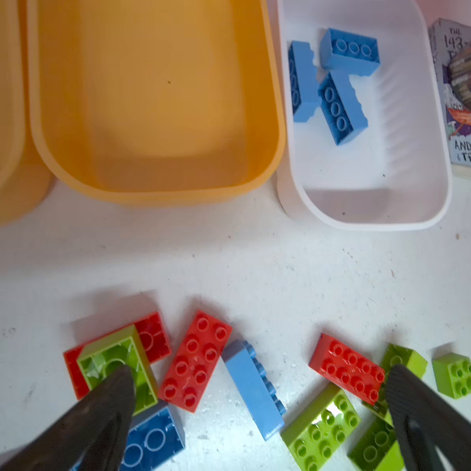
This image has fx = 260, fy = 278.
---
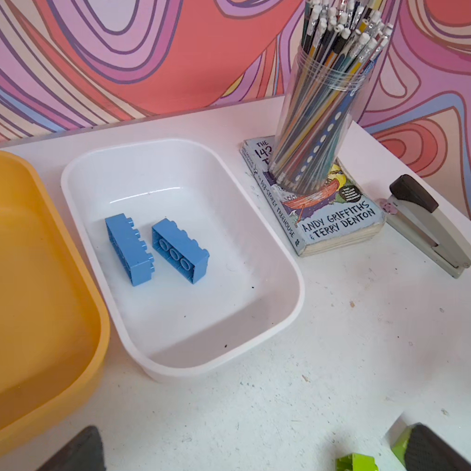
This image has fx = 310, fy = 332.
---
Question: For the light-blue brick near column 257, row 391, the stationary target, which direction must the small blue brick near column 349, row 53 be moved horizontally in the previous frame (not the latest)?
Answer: left

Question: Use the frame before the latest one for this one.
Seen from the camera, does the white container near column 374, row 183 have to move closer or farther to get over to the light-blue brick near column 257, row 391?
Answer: closer

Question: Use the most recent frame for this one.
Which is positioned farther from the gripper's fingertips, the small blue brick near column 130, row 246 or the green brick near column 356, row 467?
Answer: the small blue brick

